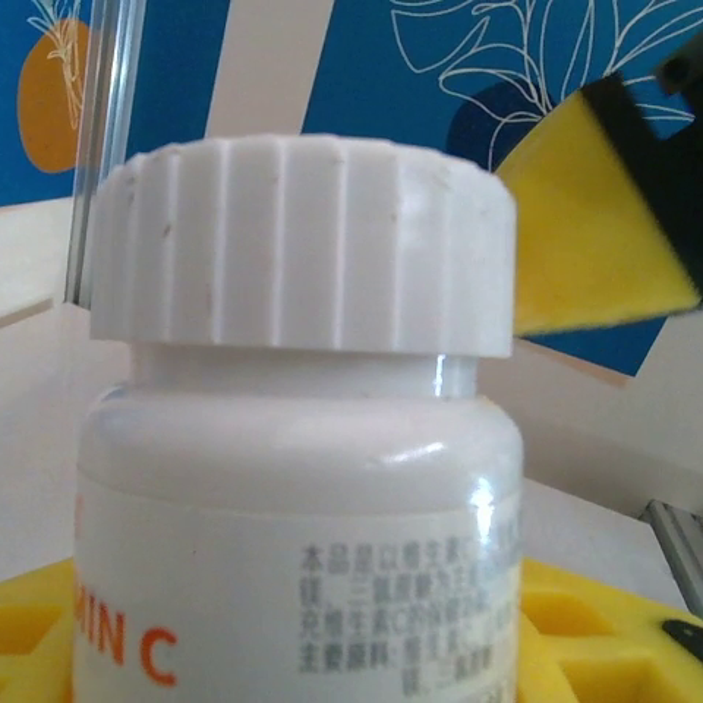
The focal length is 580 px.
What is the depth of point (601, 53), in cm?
51.7
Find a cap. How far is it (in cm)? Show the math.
Position in the image: (290, 242)
Edge pixels: (299, 349), (308, 137)
Apparent size = sqrt((308 - 299)^2 + (349 - 137)^2) = 212 px
Physical size ≈ 1.5 cm
Distance from the camera = focal length * physical size / apparent size = 580 * 1.5 / 212 = 4.1 cm
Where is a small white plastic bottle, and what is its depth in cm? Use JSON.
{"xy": [299, 472], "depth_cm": 4.0}
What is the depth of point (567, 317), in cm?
13.5
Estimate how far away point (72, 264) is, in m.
0.735
